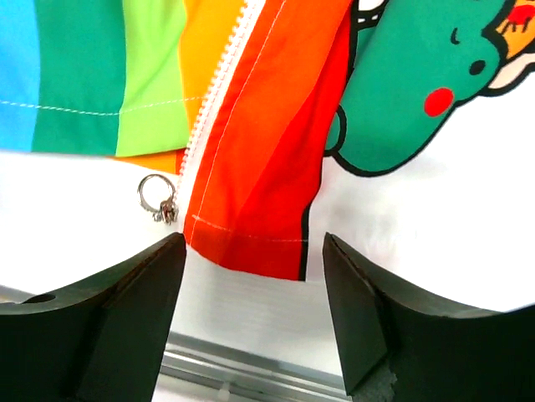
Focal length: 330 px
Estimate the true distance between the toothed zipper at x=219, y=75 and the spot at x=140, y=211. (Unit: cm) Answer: 8.5
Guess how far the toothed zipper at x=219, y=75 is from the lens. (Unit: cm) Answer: 13.8
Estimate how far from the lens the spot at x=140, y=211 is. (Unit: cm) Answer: 17.7
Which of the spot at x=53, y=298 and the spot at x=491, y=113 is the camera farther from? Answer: spot at x=491, y=113
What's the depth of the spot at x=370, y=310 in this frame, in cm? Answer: 8.5
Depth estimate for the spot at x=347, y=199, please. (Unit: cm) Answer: 16.1
